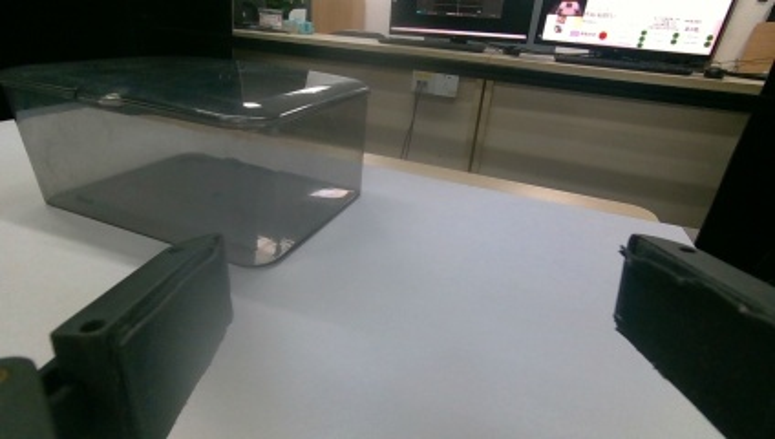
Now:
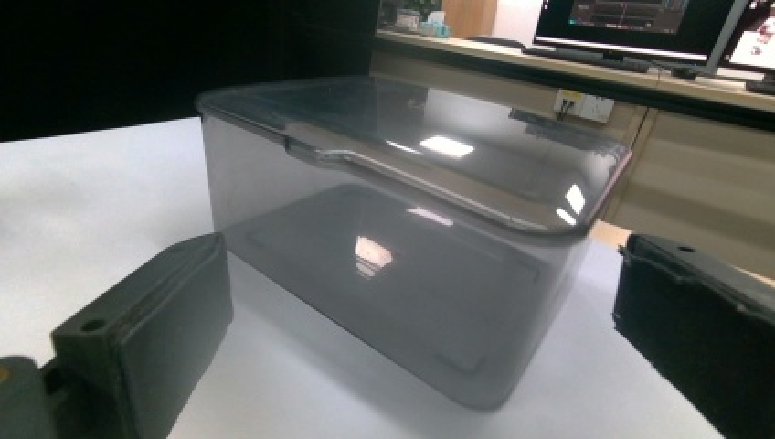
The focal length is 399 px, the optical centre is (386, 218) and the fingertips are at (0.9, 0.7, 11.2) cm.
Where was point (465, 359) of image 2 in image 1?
[246, 241]
